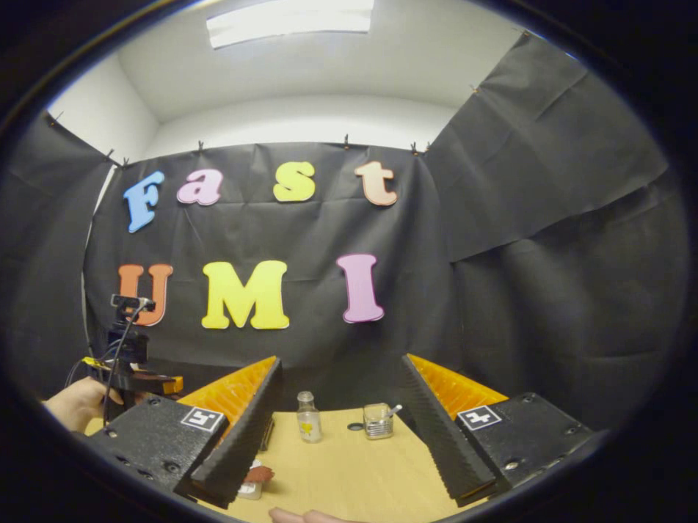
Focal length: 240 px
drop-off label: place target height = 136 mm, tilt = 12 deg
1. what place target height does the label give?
the place target height is 136 mm.
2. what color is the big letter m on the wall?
the letter m is yellow.
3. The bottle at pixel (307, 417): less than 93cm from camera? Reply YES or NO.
YES
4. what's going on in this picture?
a gripper with two black and orange jaws is held over a wooden table with a small bottle and a glass container on it, in front of black sheets decorated with colorful letters.
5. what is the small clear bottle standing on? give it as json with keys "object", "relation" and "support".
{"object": "bottle", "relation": "on", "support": "wooden table"}
